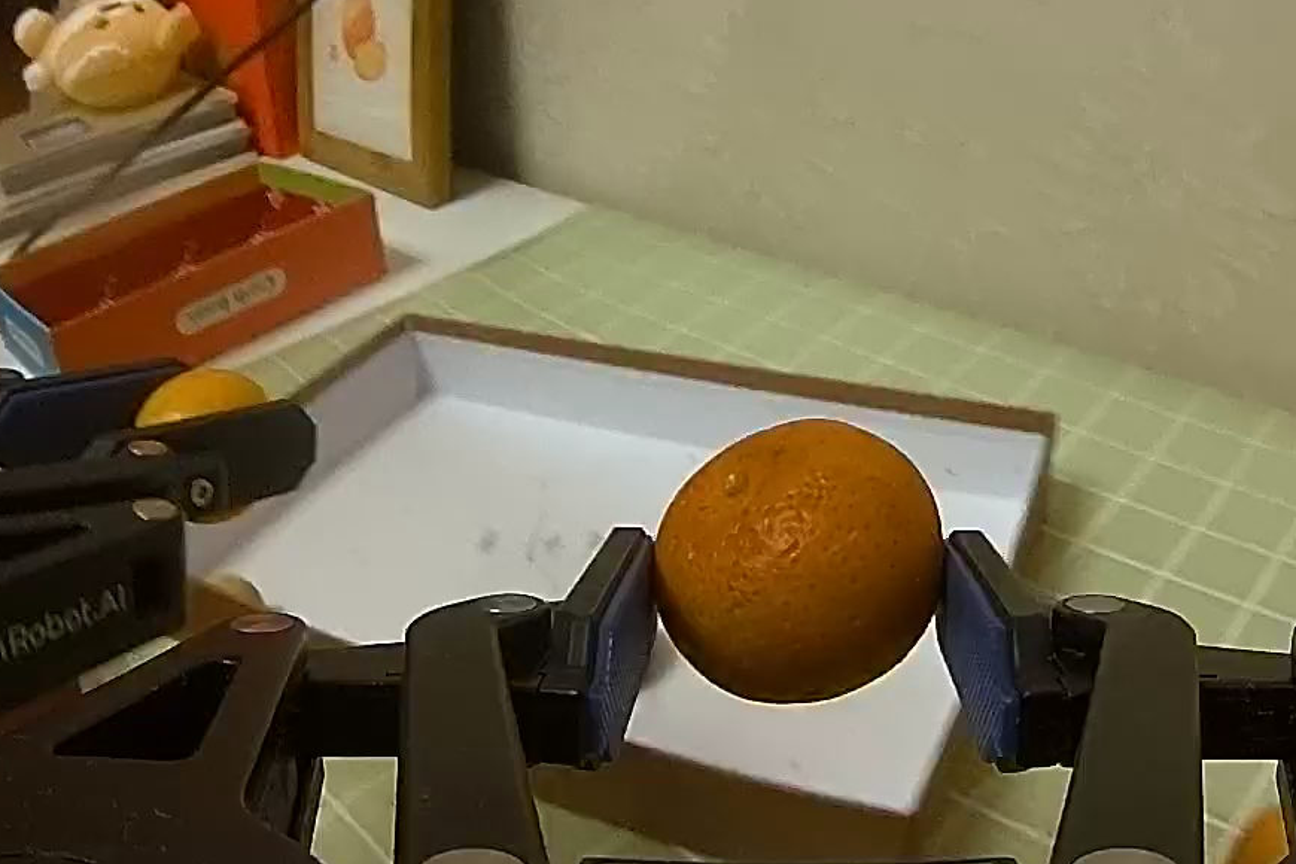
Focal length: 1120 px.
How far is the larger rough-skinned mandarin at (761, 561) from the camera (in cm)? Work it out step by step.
Physical size: about 3.4 cm
Endpoints: (654, 561), (942, 561)
Size in pixels = 942 - 654 = 288 px
Depth = focal length * physical size / size in pixels = 1120 * 3.4 / 288 = 13.2 cm
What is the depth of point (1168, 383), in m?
0.531
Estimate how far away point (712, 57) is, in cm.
70.5
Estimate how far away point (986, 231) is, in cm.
61.7
